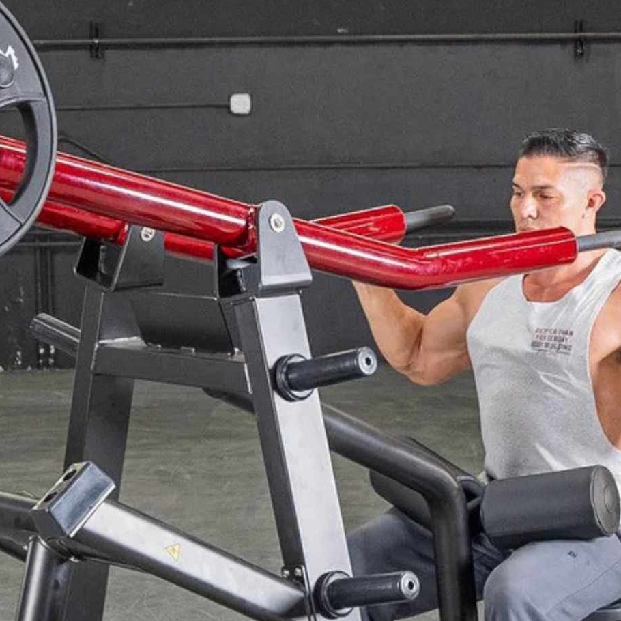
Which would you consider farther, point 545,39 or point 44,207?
point 545,39

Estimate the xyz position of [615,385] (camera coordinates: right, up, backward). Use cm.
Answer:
(50, -12, -276)

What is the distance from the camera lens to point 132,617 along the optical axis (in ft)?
13.3

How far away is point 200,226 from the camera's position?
2.13 m

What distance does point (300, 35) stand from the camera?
9.26 meters

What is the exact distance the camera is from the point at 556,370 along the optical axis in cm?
276

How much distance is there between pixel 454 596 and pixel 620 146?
7086mm

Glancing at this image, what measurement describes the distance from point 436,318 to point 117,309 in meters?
0.79

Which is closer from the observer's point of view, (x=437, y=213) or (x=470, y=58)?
(x=437, y=213)

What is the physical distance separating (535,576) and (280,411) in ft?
1.90

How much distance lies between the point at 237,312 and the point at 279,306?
54 mm

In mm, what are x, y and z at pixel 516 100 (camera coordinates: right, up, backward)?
(1123, 1140, -9374)

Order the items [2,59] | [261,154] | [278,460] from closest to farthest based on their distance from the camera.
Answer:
1. [2,59]
2. [278,460]
3. [261,154]

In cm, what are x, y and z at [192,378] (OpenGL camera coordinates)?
(-16, -9, -227)

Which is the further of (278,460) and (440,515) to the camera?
(440,515)

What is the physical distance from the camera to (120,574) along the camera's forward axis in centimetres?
453

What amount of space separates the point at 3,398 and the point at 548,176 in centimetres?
554

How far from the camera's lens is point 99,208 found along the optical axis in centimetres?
206

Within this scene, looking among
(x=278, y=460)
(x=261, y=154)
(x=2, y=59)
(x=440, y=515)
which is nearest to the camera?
(x=2, y=59)

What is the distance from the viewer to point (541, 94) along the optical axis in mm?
9385

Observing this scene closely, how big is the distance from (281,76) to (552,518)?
6944 mm

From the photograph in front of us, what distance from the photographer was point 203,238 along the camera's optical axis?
2156 millimetres

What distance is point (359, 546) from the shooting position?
280cm
